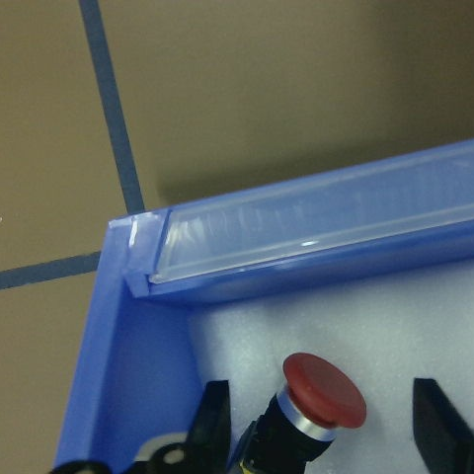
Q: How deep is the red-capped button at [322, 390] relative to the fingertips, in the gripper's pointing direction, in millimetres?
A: 16
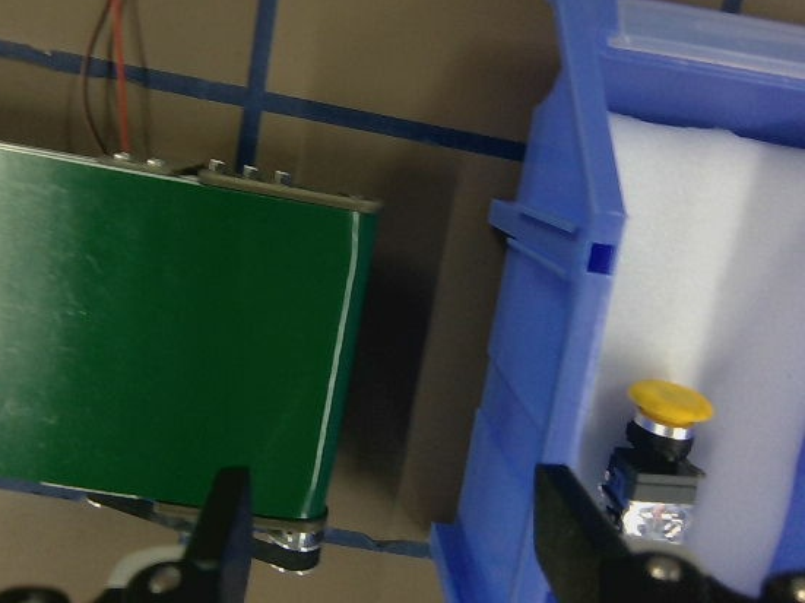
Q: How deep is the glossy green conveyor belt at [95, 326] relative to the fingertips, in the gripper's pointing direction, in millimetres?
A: 139
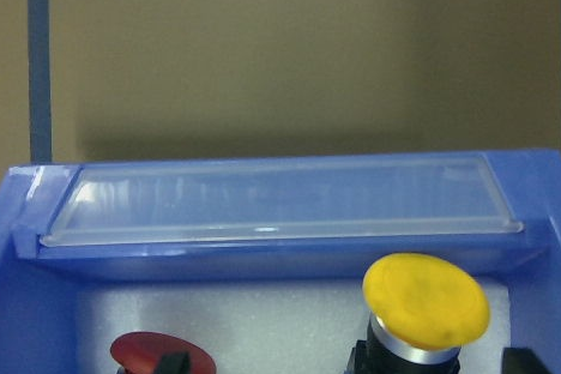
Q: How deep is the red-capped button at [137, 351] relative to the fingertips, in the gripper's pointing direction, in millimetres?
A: 30
